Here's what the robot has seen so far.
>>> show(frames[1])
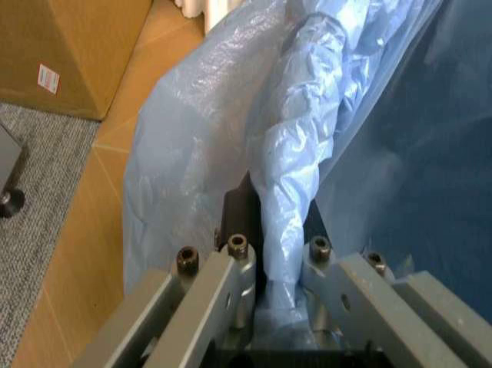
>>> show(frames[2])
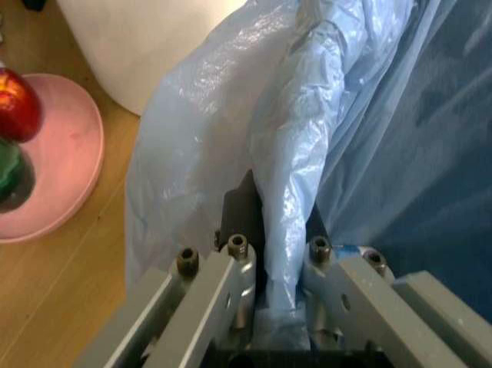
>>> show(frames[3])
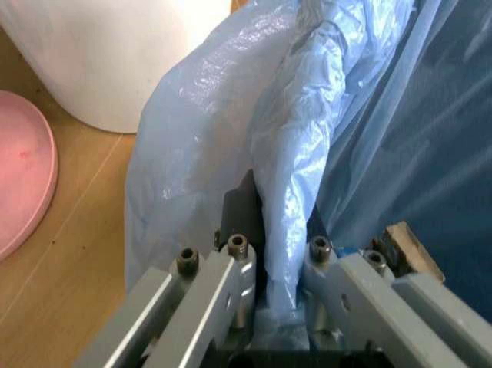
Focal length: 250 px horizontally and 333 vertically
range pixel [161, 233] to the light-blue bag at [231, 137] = 2.6 in
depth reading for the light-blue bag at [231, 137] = 6.7 in
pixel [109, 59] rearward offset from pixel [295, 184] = 7.5 in
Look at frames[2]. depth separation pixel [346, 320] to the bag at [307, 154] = 0.9 in
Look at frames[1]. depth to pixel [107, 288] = 15.4 in
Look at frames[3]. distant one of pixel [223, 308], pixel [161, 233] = pixel [161, 233]
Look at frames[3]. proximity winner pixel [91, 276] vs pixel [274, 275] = pixel [274, 275]
